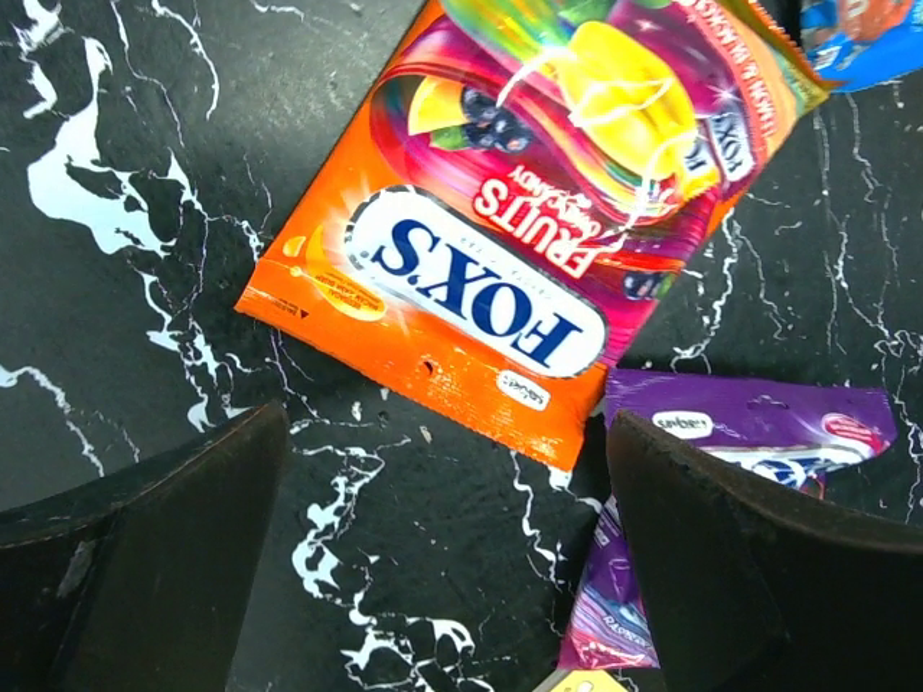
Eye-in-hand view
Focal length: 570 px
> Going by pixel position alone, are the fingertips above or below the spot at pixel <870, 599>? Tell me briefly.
In the 2D image, the fingertips are above the spot at pixel <870, 599>.
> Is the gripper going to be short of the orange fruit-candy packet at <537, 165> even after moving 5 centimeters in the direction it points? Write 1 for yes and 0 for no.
1
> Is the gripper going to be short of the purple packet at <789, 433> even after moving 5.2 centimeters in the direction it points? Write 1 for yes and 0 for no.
0
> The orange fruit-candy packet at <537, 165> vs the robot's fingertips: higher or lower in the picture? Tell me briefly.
In the picture, the orange fruit-candy packet at <537, 165> appears higher than the robot's fingertips.
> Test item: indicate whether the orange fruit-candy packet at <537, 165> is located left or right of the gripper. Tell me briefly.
It's right for the orange fruit-candy packet at <537, 165>.
